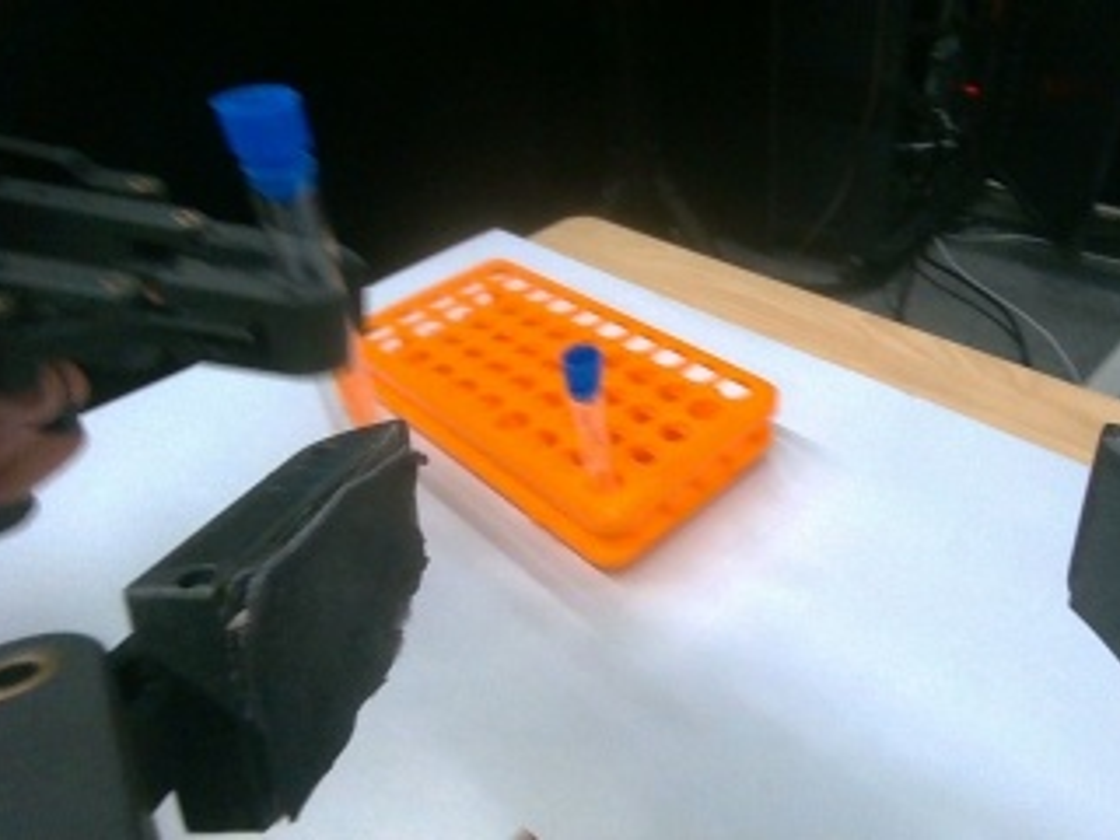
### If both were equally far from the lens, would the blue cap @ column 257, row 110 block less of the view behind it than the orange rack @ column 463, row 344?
yes

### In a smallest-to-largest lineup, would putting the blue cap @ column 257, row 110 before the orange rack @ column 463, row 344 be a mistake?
no

